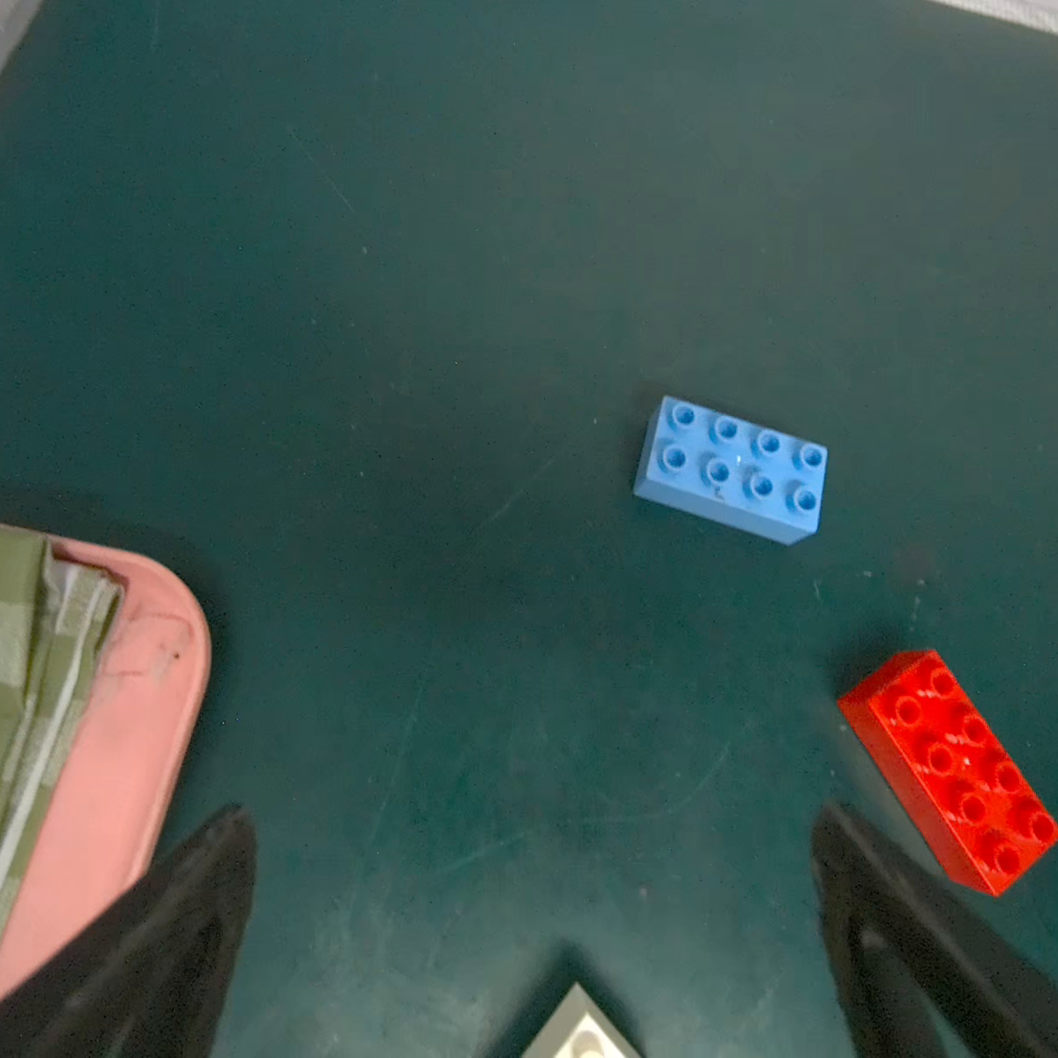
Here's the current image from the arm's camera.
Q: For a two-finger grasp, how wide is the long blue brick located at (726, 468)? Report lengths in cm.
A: Best guess: 3.6 cm.
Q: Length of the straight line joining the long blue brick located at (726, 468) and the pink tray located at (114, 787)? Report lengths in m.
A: Best guess: 0.216 m.
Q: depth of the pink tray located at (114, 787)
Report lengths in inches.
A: It's about 7.0 in away.
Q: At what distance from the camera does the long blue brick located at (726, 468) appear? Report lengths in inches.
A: The camera is 8.2 in from the long blue brick located at (726, 468).
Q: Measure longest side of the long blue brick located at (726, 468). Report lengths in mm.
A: 64 mm or so.
